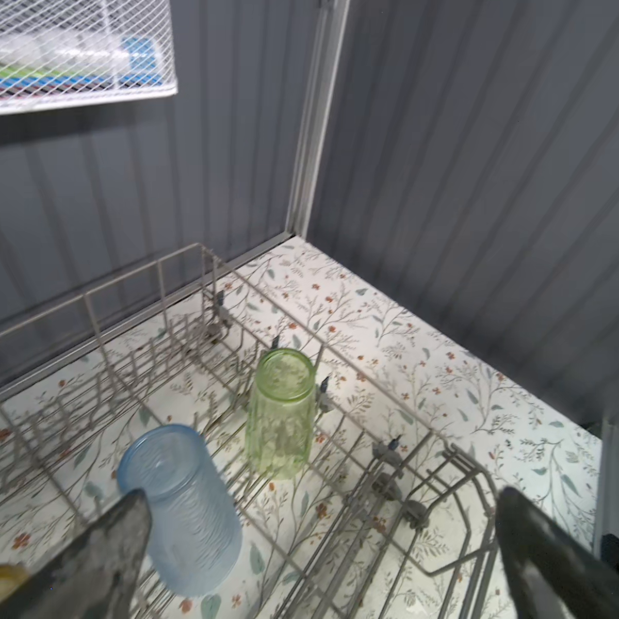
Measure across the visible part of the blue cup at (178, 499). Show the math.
Actual size ≈ 15.5 cm
Opposite edges: (148, 432), (217, 586)
Size in the image = √((217 - 148)² + (586 - 432)²) = 169 px
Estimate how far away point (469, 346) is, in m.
0.728
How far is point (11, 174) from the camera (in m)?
0.361
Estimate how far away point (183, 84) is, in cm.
45.6
